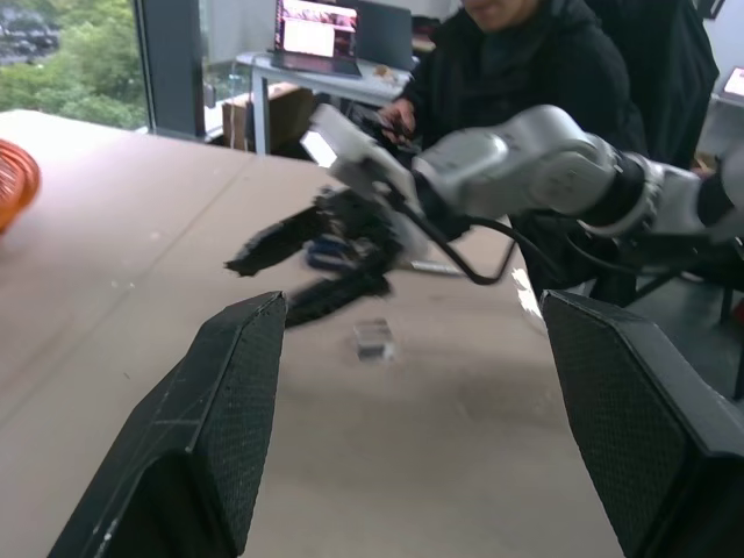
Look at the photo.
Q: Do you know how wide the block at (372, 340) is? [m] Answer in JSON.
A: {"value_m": 0.030}
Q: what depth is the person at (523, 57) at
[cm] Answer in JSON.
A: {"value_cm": 85.5}
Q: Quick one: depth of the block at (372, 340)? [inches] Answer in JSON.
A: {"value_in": 14.1}
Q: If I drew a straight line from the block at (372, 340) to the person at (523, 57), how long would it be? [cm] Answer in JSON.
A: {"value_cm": 73.7}
